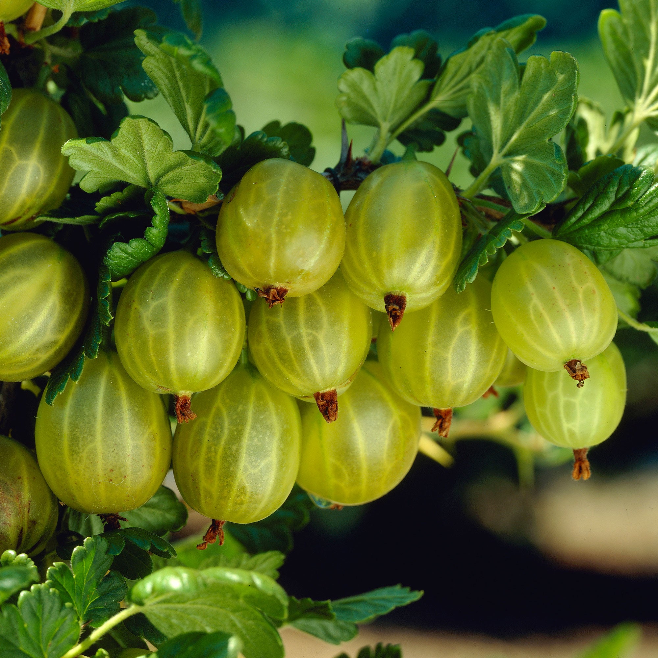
measured depth of the gooseberry at (179,327) = 13 cm
the gooseberry at (179,327) span across = 2 cm
est. length of the young light green leaf at (524,123) = 3 cm
